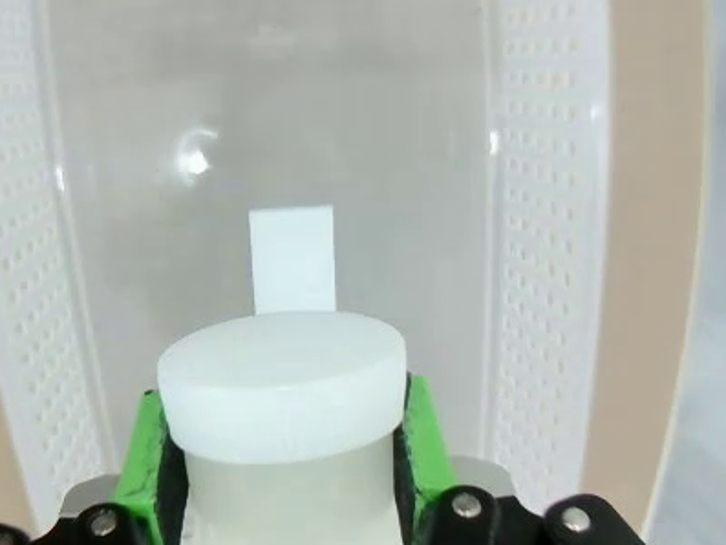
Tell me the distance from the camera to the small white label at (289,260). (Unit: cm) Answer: around 28.3 centimeters
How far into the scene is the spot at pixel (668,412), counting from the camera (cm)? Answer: around 35.3 centimeters
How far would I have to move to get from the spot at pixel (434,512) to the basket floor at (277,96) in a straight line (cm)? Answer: around 19.5 centimeters
